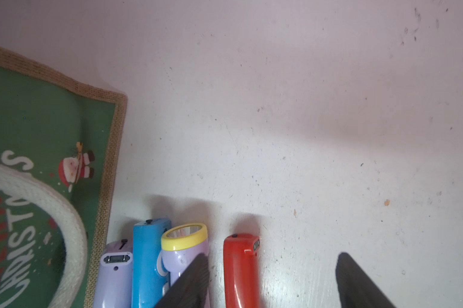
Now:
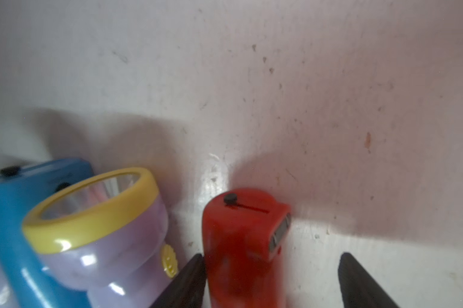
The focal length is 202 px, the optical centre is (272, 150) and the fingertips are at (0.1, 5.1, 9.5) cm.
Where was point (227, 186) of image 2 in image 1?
[235, 232]
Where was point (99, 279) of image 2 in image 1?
[180, 267]
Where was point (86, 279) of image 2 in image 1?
[174, 266]
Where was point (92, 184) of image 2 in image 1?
[181, 228]
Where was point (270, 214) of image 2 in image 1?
[252, 237]
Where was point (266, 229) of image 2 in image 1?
[251, 240]
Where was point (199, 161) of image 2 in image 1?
[225, 220]
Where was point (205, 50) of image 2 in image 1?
[234, 176]
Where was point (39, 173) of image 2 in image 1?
[159, 223]
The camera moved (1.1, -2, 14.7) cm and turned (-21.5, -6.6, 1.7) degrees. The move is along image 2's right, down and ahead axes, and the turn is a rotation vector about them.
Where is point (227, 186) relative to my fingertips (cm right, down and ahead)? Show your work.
Match in image 1: (235, 232)
Lens distortion: small, but non-square pixels can throw off triangulation
Depth by eye ≈ 10.7 cm
Right of the camera = (x - centre x) * depth / focal length = (227 - 272) * 10.7 / 202 = -2.4 cm
Down from the camera = (y - centre y) * depth / focal length = (186 - 150) * 10.7 / 202 = 1.9 cm
From the fingertips = (right, down, depth) - fingertips = (-2.4, 1.9, 10.7) - (0.1, 5.1, 9.5) = (-2.5, -3.2, 1.2) cm
Between the fingers? no
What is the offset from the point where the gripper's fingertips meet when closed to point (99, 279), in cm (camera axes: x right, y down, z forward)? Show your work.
Match in image 1: (180, 267)
Lens distortion: small
With the camera's turn undone = (180, 267) rotated by (21.5, 6.6, -1.7) degrees = (218, 180)
Disparity in x = 218 - 99 = 119 px
Pixels from centre = 218 - 272 = -54 px
Depth = (focal length * move right - pixels from centre * move ahead) / disparity = (202 * 1.1 - (-54) * 14.7) / 119 = (222.2 - (-793.8)) / 119 = 1016 / 119 = 8.5 cm
Right of the camera ≈ -7.2 cm
Down from the camera ≈ 5.1 cm
From the fingertips = (right, down, depth) - fingertips = (-7.2, 5.1, 8.5) - (0.1, 5.1, 9.5) = (-7.3, 0.0, -1.0) cm
Between the fingers? no
